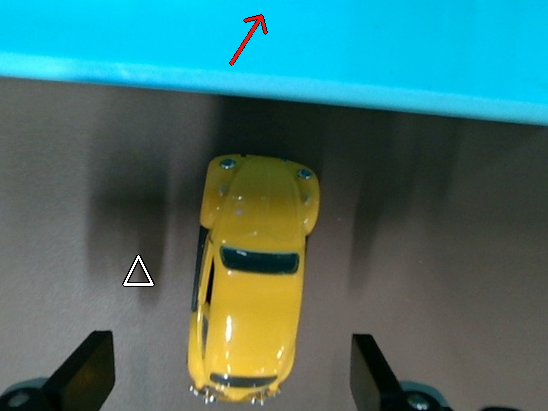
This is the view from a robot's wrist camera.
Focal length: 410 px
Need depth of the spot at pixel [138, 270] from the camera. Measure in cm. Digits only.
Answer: 18.0
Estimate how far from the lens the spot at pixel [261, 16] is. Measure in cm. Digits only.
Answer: 16.9
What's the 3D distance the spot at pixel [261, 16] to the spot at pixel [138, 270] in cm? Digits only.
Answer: 12.3
